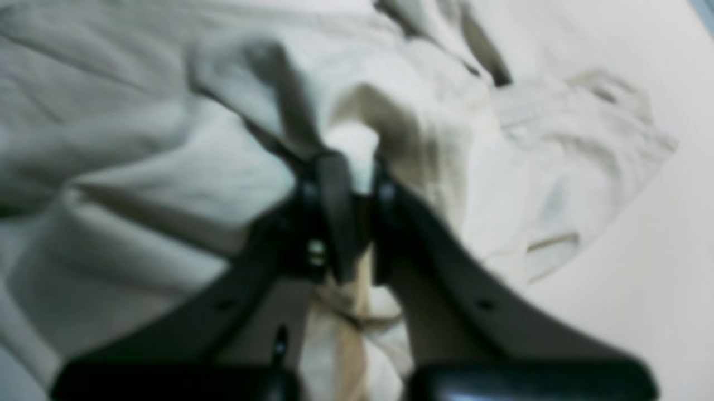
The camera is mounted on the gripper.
Estimate how far from the lens the surface at (111, 349) is. 4.6 centimetres.
Where along the depth axis is the surface at (546, 86), counting from the camera? 21.9 centimetres.
what depth is the surface at (669, 37) at 24.8 centimetres.
From where this photo was taken, how far away is the surface at (679, 122)? 23.8 centimetres.
Find the depth of the surface at (591, 289). 20.8 centimetres.
How far away does the surface at (680, 62) sit from the point where this was shot? 24.6 centimetres.
Could you estimate how far the surface at (695, 126) is from the camera? 24.1 centimetres.
